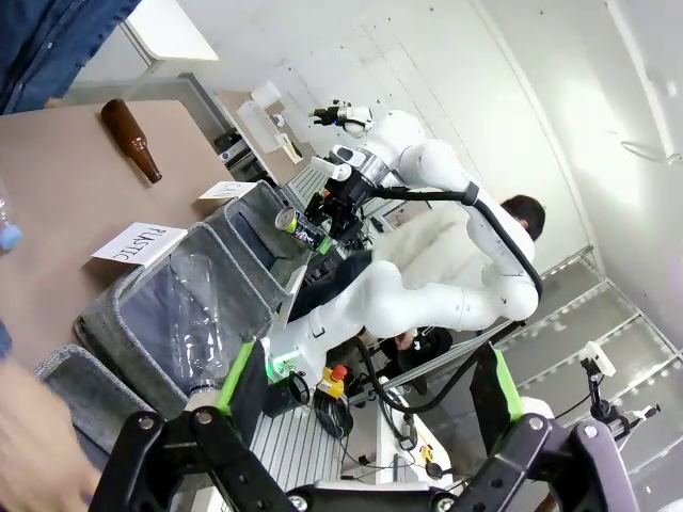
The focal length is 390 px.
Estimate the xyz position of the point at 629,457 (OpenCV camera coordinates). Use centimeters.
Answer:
(191.8, 130.3, 182.3)

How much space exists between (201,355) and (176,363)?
0.061m

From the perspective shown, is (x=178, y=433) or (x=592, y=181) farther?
(x=592, y=181)

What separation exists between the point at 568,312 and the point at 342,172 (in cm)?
322.3

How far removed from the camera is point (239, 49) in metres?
2.804

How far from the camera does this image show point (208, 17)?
263.2 centimetres

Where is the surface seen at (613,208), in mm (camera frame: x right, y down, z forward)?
(2114, -414, 2477)

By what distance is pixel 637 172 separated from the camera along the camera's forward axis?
1920 millimetres

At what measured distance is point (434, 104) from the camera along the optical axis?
2892mm

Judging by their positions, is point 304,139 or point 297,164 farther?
point 304,139

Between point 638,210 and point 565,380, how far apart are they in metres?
1.422

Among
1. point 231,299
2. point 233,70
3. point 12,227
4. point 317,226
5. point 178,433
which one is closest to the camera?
point 178,433

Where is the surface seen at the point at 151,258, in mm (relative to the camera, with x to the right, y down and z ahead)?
(-251, -4, 468)

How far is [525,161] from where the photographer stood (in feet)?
9.856

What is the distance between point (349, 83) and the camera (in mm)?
2889

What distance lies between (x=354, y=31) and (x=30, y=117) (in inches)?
109.85

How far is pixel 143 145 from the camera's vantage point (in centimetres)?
65.2

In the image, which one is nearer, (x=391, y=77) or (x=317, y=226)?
(x=317, y=226)

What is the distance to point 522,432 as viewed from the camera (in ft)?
0.299

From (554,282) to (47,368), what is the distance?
400.6cm

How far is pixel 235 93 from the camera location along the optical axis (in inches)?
79.94

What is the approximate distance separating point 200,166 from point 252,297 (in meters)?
0.421

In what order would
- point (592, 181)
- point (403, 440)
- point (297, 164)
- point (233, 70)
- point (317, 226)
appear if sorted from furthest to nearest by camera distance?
point (233, 70), point (592, 181), point (297, 164), point (403, 440), point (317, 226)
